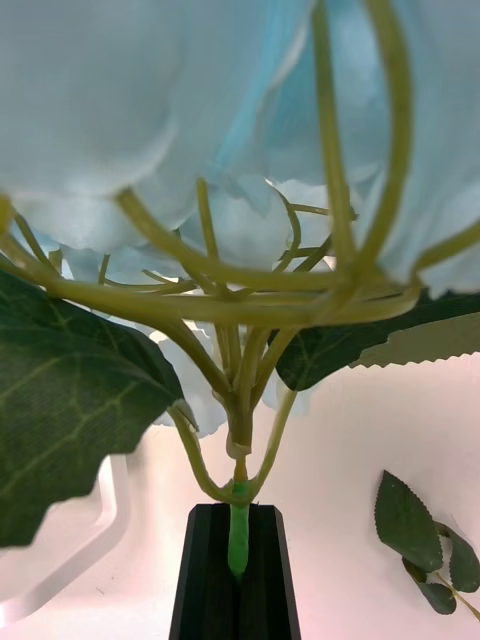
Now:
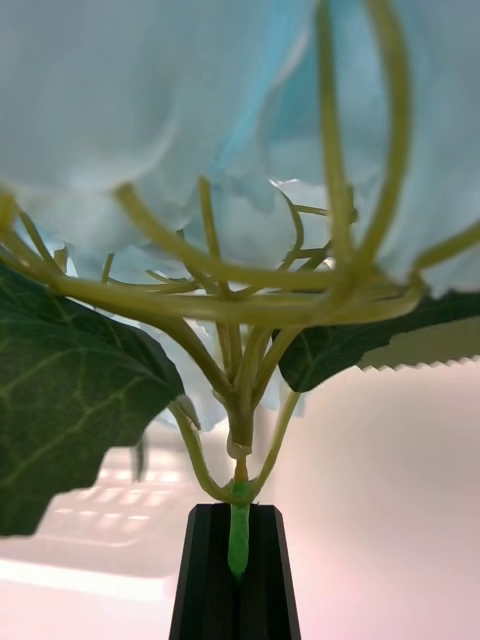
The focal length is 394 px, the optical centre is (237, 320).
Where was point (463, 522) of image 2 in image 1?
[324, 507]
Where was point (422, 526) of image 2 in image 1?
[289, 516]
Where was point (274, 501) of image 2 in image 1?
[148, 508]
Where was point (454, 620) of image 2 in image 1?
[321, 602]
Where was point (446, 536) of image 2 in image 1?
[310, 522]
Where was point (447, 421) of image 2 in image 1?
[305, 411]
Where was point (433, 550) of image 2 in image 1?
[300, 538]
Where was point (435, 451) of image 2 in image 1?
[296, 441]
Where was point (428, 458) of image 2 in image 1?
[290, 449]
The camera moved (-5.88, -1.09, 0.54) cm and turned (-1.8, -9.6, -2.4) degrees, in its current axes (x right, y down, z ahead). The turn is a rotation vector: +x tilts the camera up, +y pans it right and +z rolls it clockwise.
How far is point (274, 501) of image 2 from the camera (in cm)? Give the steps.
Match in image 1: (148, 508)
Lens distortion: small
Corrected for the turn = (148, 508) rotated by (1.8, 9.6, 2.4) degrees = (209, 486)
Shift in x = 209 - 274 = -65 px
Pixels from centre = 209 - 237 = -28 px
Depth = (focal length * move right - pixels from centre * move ahead) / shift = (394 * (-5.88) - (-28) * 0.54) / (-65) = (-2316.72 - (-15.12)) / (-65) = -2301.6 / (-65) = 35.4 cm
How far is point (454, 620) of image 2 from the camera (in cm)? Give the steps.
Match in image 1: (321, 602)
Lens distortion: too large to triangulate
Depth ~ 30.8 cm
